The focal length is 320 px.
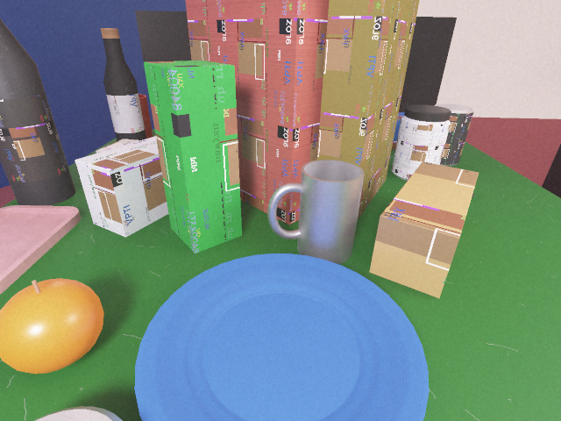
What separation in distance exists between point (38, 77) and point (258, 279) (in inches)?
15.71

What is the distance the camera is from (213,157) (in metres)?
0.343

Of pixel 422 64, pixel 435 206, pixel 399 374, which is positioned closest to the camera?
pixel 399 374

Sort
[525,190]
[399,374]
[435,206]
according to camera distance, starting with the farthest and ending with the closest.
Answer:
[525,190] > [435,206] > [399,374]

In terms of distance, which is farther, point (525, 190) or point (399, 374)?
point (525, 190)

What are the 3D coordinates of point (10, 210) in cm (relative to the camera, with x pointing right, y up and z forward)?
(-37.0, 0.1, 44.4)

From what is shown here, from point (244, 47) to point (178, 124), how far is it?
15.1cm

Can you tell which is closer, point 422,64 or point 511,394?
point 511,394

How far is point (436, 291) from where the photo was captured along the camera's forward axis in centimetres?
31.8

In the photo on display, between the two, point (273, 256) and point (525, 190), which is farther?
point (525, 190)

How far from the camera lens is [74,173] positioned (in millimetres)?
585

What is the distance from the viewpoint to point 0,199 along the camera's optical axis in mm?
2250

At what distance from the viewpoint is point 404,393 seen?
22.0 centimetres

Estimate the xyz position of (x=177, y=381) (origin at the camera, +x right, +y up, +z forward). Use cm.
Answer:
(-7.2, -12.0, 22.8)

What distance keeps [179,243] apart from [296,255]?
0.490ft

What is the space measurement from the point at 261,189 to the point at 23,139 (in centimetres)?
32.0

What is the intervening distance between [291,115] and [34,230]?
353 mm

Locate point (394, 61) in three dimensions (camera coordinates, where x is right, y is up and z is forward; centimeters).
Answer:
(14.6, 18.9, 41.3)

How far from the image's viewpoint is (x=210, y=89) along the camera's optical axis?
313 mm

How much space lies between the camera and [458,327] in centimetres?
28.9

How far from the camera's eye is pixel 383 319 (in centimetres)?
27.8

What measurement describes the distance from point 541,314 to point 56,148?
618 millimetres

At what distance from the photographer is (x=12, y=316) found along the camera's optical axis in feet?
0.711
